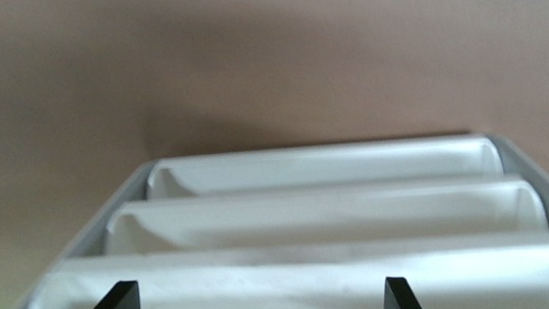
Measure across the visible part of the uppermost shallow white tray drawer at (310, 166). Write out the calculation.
Actual span ≈ 25.2 cm
Opposite edges: (148, 179), (496, 153)
Span in pixels = √((496 - 148)² + (179 - 153)²) = 349 px
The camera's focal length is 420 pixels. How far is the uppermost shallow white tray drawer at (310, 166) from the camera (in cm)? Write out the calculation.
Distance = focal length × actual span / span in pixels = 420 × 25.2 / 349 = 30.3 cm
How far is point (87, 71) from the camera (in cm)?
31.5
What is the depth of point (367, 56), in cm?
29.9
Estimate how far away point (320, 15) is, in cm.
29.0
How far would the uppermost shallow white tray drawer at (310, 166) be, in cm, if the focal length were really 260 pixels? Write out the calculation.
Distance = focal length × actual span / span in pixels = 260 × 25.2 / 349 = 18.8 cm
